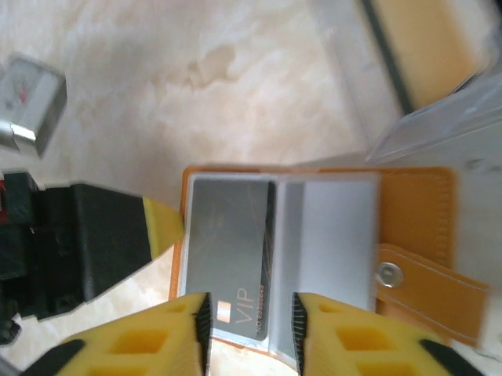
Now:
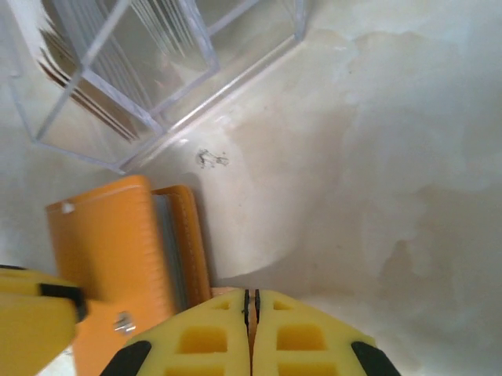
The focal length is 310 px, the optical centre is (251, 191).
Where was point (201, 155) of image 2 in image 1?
[472, 162]
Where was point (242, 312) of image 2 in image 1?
on the gripper
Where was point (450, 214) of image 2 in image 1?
out of view
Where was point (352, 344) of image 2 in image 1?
on the gripper
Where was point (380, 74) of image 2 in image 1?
out of view
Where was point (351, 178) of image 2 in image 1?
out of view
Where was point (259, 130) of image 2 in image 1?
out of view
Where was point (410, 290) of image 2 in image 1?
out of view
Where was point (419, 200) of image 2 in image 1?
out of view
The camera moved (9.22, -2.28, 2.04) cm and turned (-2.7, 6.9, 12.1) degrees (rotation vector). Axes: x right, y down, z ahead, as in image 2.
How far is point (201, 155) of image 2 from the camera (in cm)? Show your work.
Match in image 1: (472, 162)
Lens distortion: small
Corrected for the turn = (472, 162) rotated by (2.7, -6.9, -12.1) degrees = (410, 111)
Parallax in x = 410 - 201 = 209 px
Pixels from centre = 410 - 251 = 159 px
Depth = (focal length × move right - pixels from centre × move ahead) / parallax = (310 × 9.22 - 159 × 2.04) / 209 = (2858.2 - 324.36) / 209 = 2533.84 / 209 = 12.1 cm
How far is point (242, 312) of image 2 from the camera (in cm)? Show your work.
Match in image 1: it moves with the camera, so can't triangulate
Depth by eye ≈ 7.6 cm
